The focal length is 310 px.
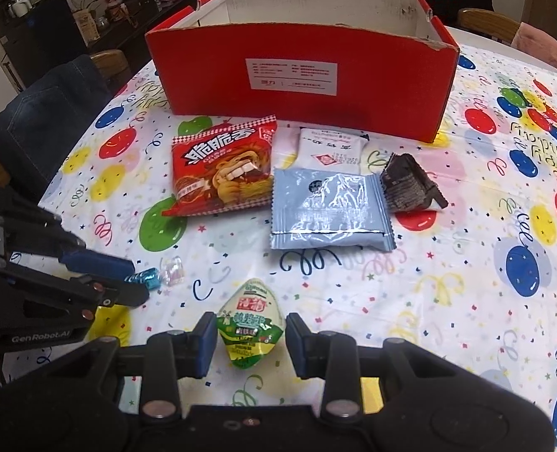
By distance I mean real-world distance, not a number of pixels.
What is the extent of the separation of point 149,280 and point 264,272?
82mm

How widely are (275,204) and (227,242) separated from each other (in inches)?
1.90

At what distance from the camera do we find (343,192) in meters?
0.212

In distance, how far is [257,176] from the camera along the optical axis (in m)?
0.217

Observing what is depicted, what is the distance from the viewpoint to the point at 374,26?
360 millimetres

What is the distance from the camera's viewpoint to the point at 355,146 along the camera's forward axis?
25.5 centimetres

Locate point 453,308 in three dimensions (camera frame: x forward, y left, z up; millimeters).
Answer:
(185, -121, -54)

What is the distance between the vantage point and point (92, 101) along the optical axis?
0.495m

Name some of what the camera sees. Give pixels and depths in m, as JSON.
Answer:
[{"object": "open red box", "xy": [300, 80], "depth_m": 0.257}, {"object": "dark brown packet", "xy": [409, 184], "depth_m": 0.209}, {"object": "white packet", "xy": [329, 150], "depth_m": 0.254}, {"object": "green-and-white egg-shaped snack packet", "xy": [251, 330], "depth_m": 0.137}, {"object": "candy", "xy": [146, 277], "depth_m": 0.204}, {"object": "grey-blue packet", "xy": [329, 213], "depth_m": 0.205}]

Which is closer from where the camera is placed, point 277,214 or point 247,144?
point 277,214

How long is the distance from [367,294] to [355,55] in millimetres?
185

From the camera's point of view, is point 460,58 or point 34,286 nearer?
point 34,286

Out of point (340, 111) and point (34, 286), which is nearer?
point (34, 286)

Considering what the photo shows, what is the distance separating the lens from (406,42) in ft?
0.642

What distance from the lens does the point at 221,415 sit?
5.2cm

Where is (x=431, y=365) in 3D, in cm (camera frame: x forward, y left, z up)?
(7.4, -4.4, -3.9)

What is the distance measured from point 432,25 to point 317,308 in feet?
0.960

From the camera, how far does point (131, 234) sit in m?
0.240
